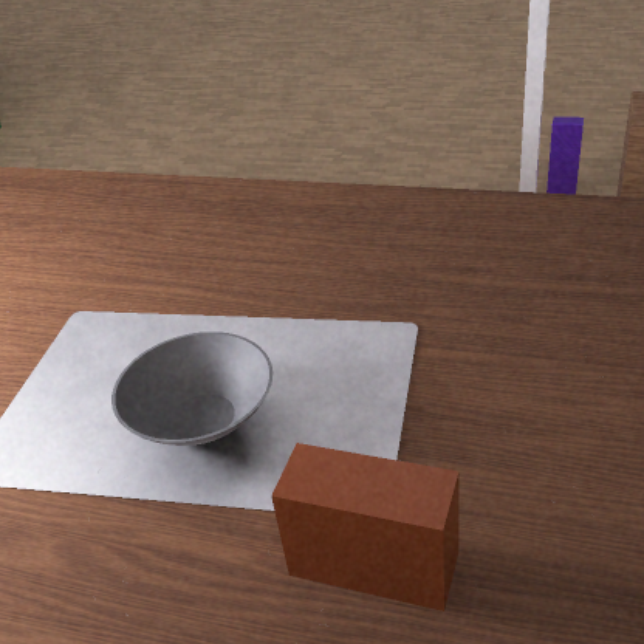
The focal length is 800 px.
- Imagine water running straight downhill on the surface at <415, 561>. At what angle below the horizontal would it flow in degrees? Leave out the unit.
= 90
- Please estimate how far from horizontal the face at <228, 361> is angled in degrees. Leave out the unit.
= 47
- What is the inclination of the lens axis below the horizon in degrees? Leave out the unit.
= 38
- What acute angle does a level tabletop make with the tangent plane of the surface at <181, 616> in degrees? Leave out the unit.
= 0
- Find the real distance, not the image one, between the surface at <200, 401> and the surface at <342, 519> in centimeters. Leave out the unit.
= 32.1
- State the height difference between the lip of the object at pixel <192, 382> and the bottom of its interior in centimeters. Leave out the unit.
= 5.2
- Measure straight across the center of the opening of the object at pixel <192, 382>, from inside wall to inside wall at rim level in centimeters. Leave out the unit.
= 16.8
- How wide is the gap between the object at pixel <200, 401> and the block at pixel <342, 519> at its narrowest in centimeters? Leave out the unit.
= 11.0
